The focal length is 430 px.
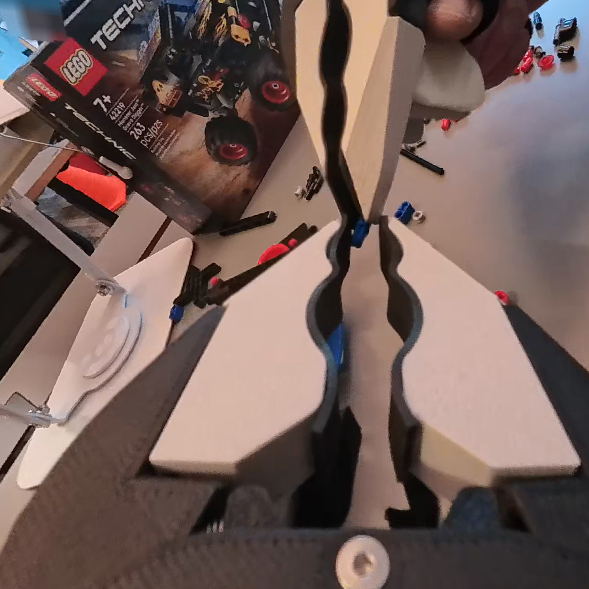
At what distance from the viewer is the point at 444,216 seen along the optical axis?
0.257 metres

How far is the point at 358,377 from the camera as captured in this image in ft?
0.795

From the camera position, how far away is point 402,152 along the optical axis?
1.014ft

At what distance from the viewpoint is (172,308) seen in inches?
16.02

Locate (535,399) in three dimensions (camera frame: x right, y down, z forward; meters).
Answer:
(0.042, 0.018, 0.068)

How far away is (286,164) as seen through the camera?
43.0 cm

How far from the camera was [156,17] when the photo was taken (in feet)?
1.189

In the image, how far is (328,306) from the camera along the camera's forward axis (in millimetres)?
102

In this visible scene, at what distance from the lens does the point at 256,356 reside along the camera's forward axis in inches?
3.36

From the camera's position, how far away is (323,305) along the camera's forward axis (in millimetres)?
100
